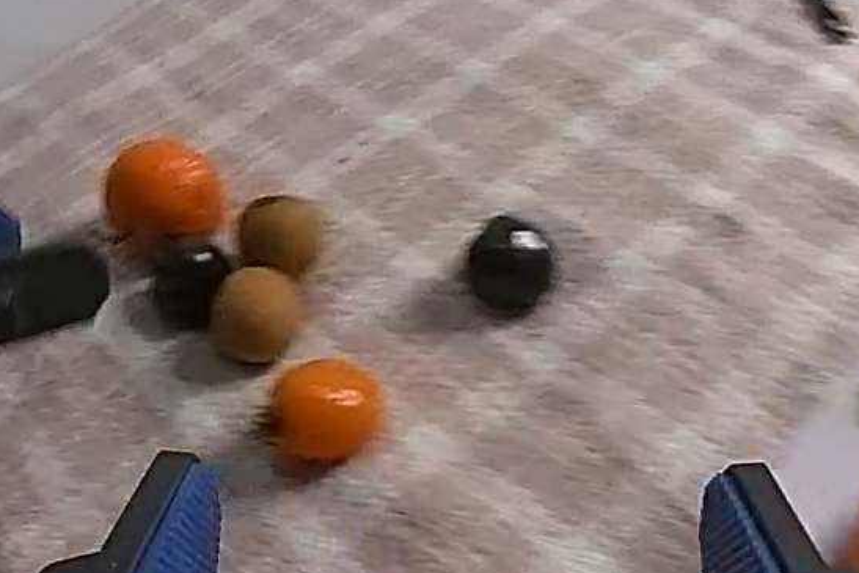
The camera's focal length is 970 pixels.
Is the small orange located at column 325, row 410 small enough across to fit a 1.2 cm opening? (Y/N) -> N
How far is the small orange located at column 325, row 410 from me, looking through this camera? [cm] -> 22.4 cm
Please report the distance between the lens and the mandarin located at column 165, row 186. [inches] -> 10.7 in
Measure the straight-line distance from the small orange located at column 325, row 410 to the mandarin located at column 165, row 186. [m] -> 0.090 m
